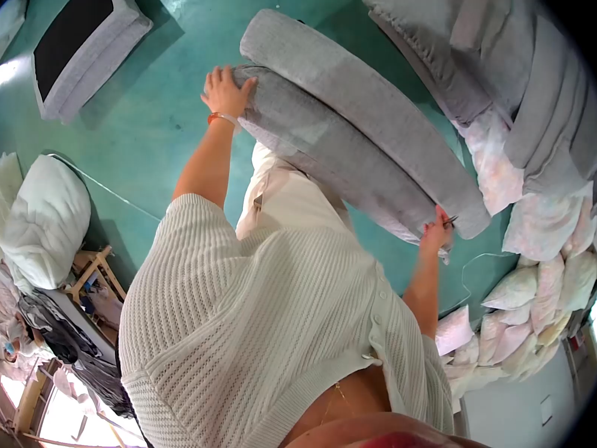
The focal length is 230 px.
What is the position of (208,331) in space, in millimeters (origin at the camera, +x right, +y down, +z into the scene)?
(-51, 62, 115)

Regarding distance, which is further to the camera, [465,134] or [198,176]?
[465,134]

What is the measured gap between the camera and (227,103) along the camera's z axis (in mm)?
393

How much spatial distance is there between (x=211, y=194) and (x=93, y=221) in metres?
1.903

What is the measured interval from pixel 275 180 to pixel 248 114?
16.4 centimetres

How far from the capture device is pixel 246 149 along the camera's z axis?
117.6 cm

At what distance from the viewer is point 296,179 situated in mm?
540

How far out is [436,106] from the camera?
981 millimetres

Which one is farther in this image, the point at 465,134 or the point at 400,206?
the point at 465,134

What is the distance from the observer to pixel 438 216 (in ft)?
1.645

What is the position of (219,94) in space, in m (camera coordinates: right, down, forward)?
(-0.152, -0.267, 0.393)

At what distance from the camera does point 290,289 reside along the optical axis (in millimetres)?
194

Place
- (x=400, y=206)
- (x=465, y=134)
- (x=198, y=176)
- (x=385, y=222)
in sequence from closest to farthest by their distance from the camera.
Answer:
(x=198, y=176), (x=400, y=206), (x=385, y=222), (x=465, y=134)

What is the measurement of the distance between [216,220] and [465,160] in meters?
1.539

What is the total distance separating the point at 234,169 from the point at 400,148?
39.18 inches

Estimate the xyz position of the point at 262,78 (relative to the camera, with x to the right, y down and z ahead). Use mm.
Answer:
(-71, -324, 433)

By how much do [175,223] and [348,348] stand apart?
0.209m

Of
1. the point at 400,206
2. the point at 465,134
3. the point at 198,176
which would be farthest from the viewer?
the point at 465,134

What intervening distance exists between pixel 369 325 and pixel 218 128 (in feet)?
1.212

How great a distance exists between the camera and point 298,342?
0.476ft

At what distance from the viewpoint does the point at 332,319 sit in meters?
0.189

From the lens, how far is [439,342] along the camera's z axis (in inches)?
76.37
